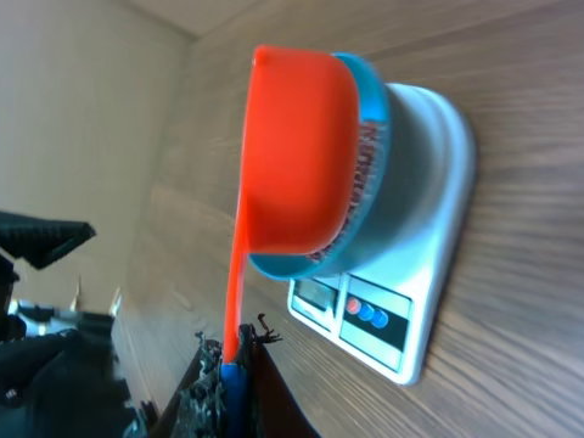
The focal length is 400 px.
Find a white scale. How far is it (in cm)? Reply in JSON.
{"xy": [366, 308], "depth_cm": 30.9}
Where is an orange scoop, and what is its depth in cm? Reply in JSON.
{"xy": [299, 150], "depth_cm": 9.8}
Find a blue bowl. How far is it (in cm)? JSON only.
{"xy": [351, 251], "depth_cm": 23.5}
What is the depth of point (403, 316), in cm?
27.8
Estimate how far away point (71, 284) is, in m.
1.008
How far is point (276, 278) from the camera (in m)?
0.279
